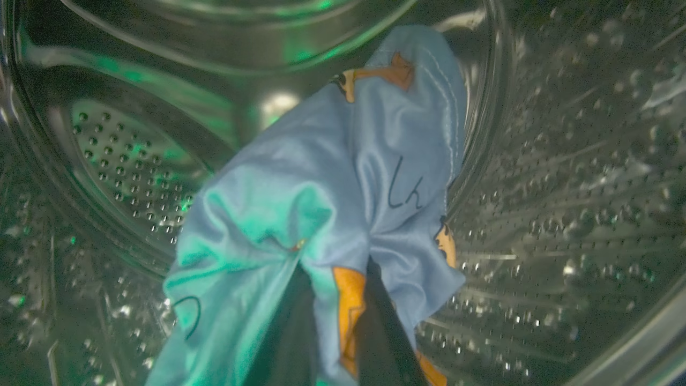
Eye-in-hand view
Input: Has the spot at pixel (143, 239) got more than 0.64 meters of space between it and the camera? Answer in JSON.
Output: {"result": false}
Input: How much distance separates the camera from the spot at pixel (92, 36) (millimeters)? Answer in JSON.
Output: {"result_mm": 211}
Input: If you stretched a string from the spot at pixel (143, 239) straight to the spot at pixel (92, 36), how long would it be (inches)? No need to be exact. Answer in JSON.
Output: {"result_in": 8}
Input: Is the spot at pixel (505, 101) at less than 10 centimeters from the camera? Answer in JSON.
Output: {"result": false}
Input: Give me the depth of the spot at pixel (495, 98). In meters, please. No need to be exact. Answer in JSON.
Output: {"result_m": 0.30}
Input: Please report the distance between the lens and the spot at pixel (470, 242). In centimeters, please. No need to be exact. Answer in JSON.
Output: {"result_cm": 35}
